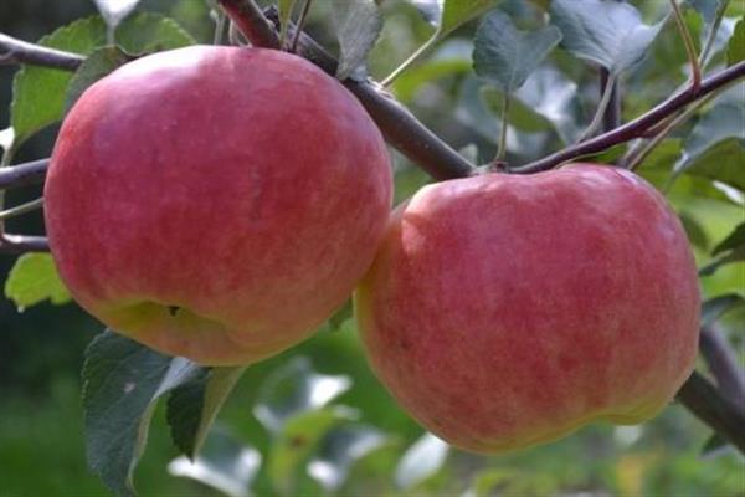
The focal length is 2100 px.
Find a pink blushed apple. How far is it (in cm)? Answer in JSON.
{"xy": [216, 200], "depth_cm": 44.2}
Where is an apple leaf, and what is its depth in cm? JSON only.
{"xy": [83, 41], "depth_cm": 59.5}
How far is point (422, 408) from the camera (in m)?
0.487
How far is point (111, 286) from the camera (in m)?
0.453
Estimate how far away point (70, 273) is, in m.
0.460
